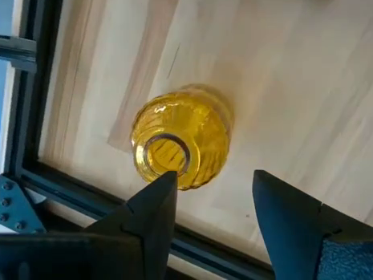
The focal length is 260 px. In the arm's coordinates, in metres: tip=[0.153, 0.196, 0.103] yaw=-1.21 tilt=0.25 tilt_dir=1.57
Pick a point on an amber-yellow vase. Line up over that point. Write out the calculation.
Amber-yellow vase: at (180, 147)
Where the gripper would land: (239, 126)
Error right in the picture ≈ -0.024 m
Error up in the picture ≈ 0.006 m (as if seen from straight overhead; perspective puts the point's pixel below the landing spot)
Picture right, in the arm's axes = (cos(yaw), sin(yaw)) = (cos(-1.21), sin(-1.21)) = (0.353, -0.936)
Picture up, in the arm's axes = (-sin(yaw), cos(yaw)) = (0.936, 0.353)
Move = error right × picture right + error up × picture up = -0.024 × (0.353, -0.936) + 0.006 × (0.936, 0.353) = (-0.003, 0.025) m
New position = tip + move = (0.153, 0.196) + (-0.003, 0.025) = (0.150, 0.221) m
Distance to move = √((-0.003)² + 0.025²) = 0.025 m
Lined up to begin with (within 0.02 m)? 0.025 ≥ 0.02, so no
